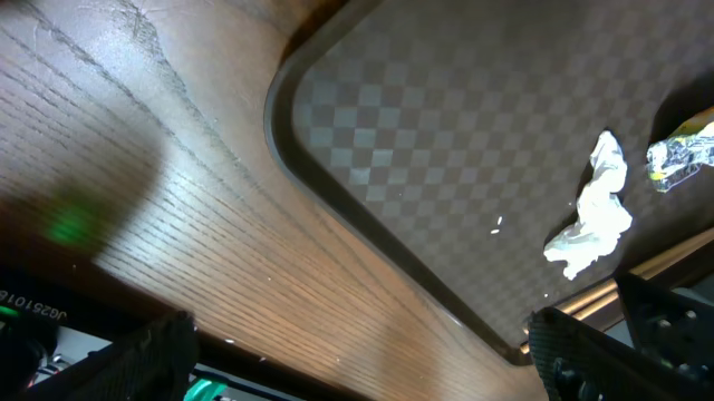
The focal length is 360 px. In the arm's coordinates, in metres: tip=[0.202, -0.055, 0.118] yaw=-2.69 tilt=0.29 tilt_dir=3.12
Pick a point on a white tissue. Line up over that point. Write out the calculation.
White tissue: pixel (586, 241)
Where the gripper would land: (297, 137)
Gap right in the picture ≈ 0.220 m
Gap up in the picture ≈ -0.106 m
Picture right, in the arm's axes = (cos(yaw), sin(yaw)) = (cos(-2.69), sin(-2.69)) = (-0.900, -0.436)
Picture up, in the arm's axes = (-sin(yaw), cos(yaw)) = (0.436, -0.900)
Move = gap right × picture right + gap up × picture up = 0.220 × (-0.900, -0.436) + (-0.106) × (0.436, -0.900) = (-0.244, -0.001) m
Target = tip + move = (0.202, -0.055) + (-0.244, -0.001) = (-0.042, -0.056) m
Distance to move = √((-0.244)² + (-0.001)²) = 0.244 m
Lined up already (within 0.02 m)? 0.244 ≥ 0.02, so no
